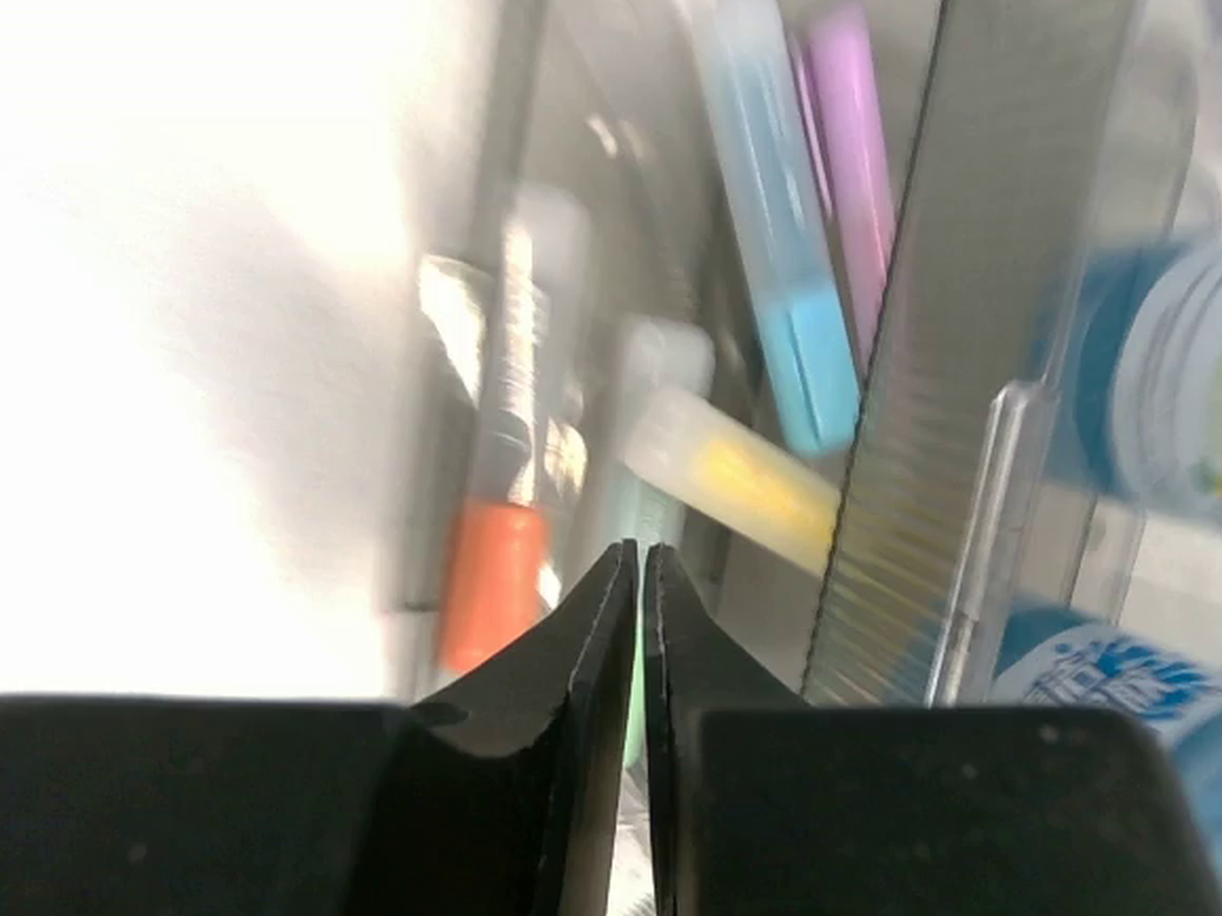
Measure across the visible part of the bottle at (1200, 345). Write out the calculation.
Actual span ≈ 5.8 cm
Opposite edges: (1200, 245), (1200, 520)
Span in the image = 520 − 245 = 275 px
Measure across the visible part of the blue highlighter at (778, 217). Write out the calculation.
Actual span ≈ 2.2 cm
Opposite edges: (734, 227), (819, 209)
Span in the image = √((819 − 734)² + (227 − 209)²) = 87 px
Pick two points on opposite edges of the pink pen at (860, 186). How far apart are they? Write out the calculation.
Actual span ≈ 1.5 cm
Opposite edges: (830, 192), (886, 182)
Span in the image = √((886 − 830)² + (192 − 182)²) = 57 px
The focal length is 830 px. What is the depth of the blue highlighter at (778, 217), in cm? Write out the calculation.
Distance = focal length × actual span ÷ span in the image = 830 × 2.2 ÷ 87 = 21.0 cm
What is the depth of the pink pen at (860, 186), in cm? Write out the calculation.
Distance = focal length × actual span ÷ span in the image = 830 × 1.5 ÷ 57 = 21.8 cm
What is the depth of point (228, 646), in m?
0.248
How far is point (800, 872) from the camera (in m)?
0.030
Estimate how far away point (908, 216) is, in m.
0.190
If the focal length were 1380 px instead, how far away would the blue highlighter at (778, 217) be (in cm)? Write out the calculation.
Distance = focal length × actual span ÷ span in the image = 1380 × 2.2 ÷ 87 = 34.9 cm
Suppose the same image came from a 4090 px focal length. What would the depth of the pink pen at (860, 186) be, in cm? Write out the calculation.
Distance = focal length × actual span ÷ span in the image = 4090 × 1.5 ÷ 57 = 107.6 cm
